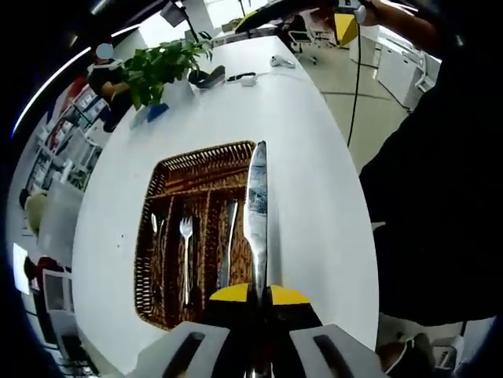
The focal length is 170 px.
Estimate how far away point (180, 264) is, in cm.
27.5
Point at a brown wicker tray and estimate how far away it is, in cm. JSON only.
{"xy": [196, 184], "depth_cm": 33.9}
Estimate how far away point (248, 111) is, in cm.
42.0
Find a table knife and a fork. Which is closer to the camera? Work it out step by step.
Table knife: at (255, 201), depth ≈ 14.0 cm
Fork: at (185, 224), depth ≈ 29.2 cm
Depths: 14.0 < 29.2
Answer: table knife
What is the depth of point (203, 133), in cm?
41.6
